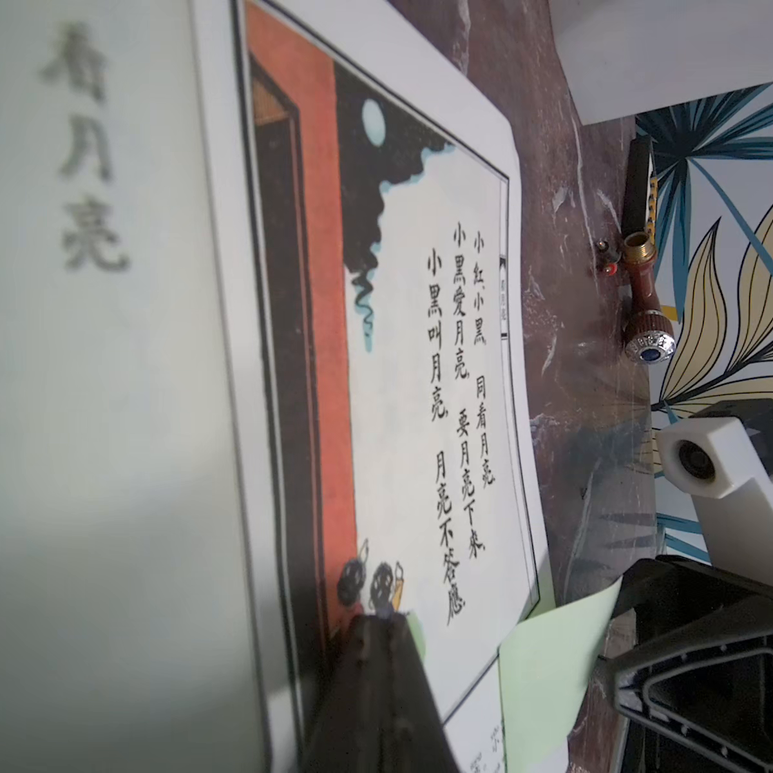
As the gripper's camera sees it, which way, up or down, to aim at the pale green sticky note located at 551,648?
Down.
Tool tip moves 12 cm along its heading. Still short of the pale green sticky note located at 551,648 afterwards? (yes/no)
No.
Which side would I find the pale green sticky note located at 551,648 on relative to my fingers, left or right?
Right.
